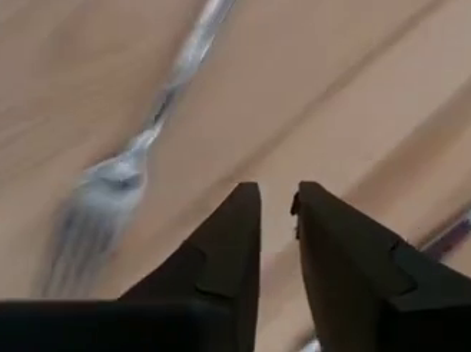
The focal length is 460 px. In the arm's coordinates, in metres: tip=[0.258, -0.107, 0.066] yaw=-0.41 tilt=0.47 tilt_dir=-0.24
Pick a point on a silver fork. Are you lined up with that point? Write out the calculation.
Silver fork: pixel (161, 110)
Spot straight below the gripper: (180, 130)
Gap right in the picture ≈ -0.007 m
Gap up in the picture ≈ 0.008 m
Picture right, in the arm's axes = (cos(yaw), sin(yaw)) = (cos(-0.41), sin(-0.41)) = (0.917, -0.399)
Picture up, in the arm's axes = (-sin(yaw), cos(yaw)) = (0.399, 0.917)
Move = gap right × picture right + gap up × picture up = -0.007 × (0.917, -0.399) + 0.008 × (0.399, 0.917) = (-0.003, 0.010) m
Target = tip + move = (0.258, -0.107) + (-0.003, 0.010) = (0.255, -0.097) m
Length of the move = √((-0.003)² + 0.010²) = 0.010 m
Lined up (within 0.02 m)? 0.010 < 0.02, so yes
